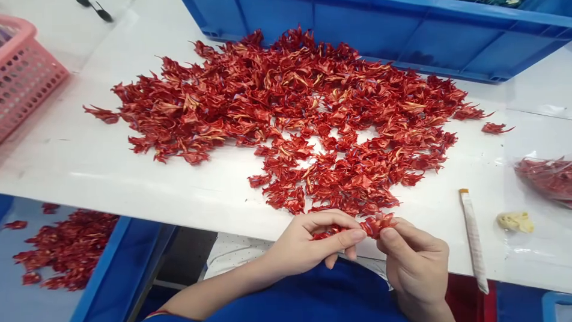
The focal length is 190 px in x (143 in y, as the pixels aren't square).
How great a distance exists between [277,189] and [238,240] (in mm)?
167

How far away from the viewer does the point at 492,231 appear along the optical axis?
22.2cm

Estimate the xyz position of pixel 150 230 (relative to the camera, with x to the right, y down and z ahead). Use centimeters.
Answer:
(-31.8, 22.1, 46.8)

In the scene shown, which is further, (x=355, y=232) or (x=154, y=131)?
(x=154, y=131)

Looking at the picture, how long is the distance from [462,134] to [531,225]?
0.682ft

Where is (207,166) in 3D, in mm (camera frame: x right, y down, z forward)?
(-120, 14, 320)

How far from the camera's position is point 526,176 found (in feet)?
0.805

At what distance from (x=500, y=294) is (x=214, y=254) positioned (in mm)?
554

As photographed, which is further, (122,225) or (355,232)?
(122,225)

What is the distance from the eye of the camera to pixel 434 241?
154 mm

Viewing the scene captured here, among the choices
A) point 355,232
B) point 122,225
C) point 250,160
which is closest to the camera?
point 355,232

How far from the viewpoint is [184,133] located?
13.06 inches

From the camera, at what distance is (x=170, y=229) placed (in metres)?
0.495

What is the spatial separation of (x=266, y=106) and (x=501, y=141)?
411mm

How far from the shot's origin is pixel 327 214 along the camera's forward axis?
0.186 m

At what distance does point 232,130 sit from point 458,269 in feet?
1.393

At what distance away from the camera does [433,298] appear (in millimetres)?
134

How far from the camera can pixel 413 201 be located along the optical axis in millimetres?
257

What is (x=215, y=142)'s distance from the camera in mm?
326

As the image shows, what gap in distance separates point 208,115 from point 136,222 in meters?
0.353

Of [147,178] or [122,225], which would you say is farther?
[122,225]

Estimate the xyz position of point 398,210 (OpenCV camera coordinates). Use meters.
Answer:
(0.169, 0.099, 0.252)

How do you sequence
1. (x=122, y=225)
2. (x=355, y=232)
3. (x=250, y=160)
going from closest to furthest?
(x=355, y=232) → (x=250, y=160) → (x=122, y=225)
